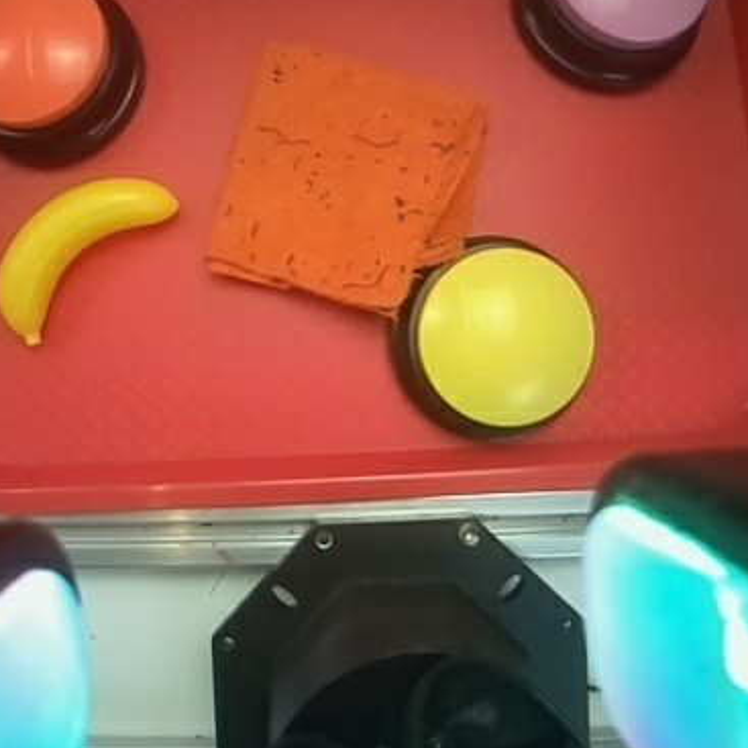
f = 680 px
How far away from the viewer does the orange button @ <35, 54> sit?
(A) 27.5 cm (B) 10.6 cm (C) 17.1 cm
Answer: A
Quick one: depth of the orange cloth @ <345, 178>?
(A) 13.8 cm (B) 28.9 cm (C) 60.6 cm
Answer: B
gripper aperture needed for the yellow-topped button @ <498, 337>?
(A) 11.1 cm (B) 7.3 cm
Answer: B
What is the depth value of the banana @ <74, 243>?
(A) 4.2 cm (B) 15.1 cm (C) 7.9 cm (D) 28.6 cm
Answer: D
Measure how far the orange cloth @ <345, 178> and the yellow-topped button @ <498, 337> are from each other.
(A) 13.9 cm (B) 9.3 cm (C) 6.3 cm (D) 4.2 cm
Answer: B
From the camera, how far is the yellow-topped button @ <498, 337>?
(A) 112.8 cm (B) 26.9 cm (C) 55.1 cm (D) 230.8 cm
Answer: B
